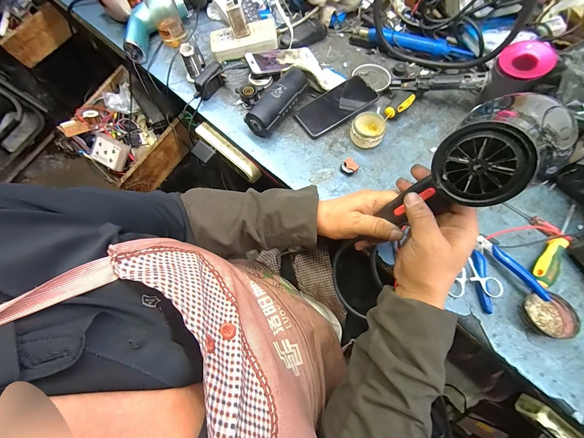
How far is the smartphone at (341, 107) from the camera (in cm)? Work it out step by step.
Edges: (302, 127), (369, 86)
True size across the line of sight ≈ 15.9 cm
Apparent size = sqrt((369 - 302)^2 + (127 - 86)^2) = 79 px
Focal length ≈ 250 px
Distance = focal length * true size / apparent size = 250 * 15.9 / 79 = 50.3 cm
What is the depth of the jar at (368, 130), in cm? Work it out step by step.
Edges: (368, 111), (368, 149)
True size across the line of sight ≈ 7.1 cm
Apparent size = 149 - 111 = 38 px
Distance = focal length * true size / apparent size = 250 * 7.1 / 38 = 46.7 cm
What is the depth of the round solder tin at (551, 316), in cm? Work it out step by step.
Edges: (523, 316), (578, 317)
True size across the line of sight ≈ 7.8 cm
Apparent size = sqrt((578 - 523)^2 + (317 - 316)^2) = 55 px
Distance = focal length * true size / apparent size = 250 * 7.8 / 55 = 35.5 cm
